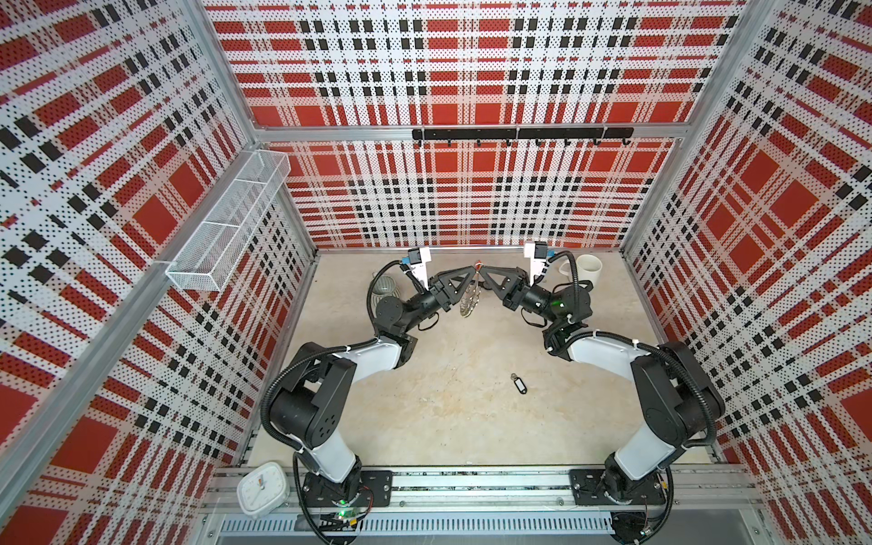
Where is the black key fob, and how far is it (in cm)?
(517, 381), 90.9 cm
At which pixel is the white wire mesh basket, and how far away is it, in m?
(259, 182), 0.822 m
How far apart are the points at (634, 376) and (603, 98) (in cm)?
73.6
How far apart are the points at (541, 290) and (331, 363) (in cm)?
43.5
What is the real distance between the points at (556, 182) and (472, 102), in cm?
38.3
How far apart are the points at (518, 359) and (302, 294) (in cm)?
76.2
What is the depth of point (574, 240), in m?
1.270
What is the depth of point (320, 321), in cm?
105.7
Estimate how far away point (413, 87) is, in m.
0.850
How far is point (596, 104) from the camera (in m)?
0.886
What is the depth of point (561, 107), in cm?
89.5
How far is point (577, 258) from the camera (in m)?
1.098
